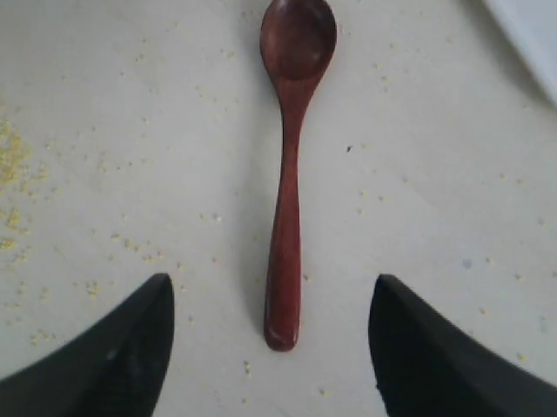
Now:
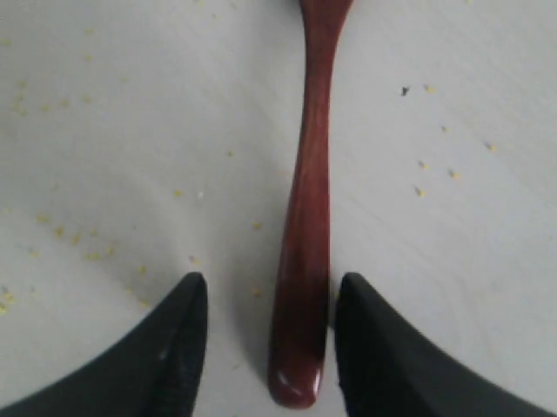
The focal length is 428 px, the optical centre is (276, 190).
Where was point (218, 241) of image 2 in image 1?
[230, 248]
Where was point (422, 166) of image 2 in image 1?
[361, 194]
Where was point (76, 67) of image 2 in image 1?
[137, 141]
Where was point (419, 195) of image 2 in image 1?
[360, 213]
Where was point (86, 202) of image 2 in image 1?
[145, 225]
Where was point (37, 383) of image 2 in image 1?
hidden
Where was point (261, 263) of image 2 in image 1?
[258, 261]
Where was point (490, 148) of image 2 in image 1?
[405, 182]
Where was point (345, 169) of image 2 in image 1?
[311, 198]
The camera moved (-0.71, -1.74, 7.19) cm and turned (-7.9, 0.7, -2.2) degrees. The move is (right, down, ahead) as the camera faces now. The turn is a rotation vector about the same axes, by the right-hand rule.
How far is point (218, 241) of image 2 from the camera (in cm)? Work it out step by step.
Match in image 1: (230, 248)
Lens distortion: small
Without the rotation = (230, 248) rotated by (7.9, -0.7, 2.2) degrees = (224, 187)
Parallax in y = 187 - 241 = -54 px
Pixels from centre = 187 - 190 = -3 px
Depth = (focal length · move down - pixels from centre · move ahead) / parallax = (428 · (-1.74) - (-3) · 7.19) / (-54) = (-744.72 - (-21.57)) / (-54) = -723.15 / (-54) = 13.4 cm
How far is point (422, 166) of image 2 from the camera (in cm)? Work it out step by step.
Match in image 1: (361, 194)
Lens distortion: small
Without the rotation = (361, 194) rotated by (7.9, -0.7, 2.2) degrees = (357, 138)
Parallax in x = 357 - 422 = -65 px
Pixels from centre = 357 - 276 = 81 px
Depth = (focal length · move right - pixels from centre · move ahead) / parallax = (428 · (-0.71) - 81 · 7.19) / (-65) = (-303.88 - 582.39) / (-65) = -886.27 / (-65) = 13.6 cm
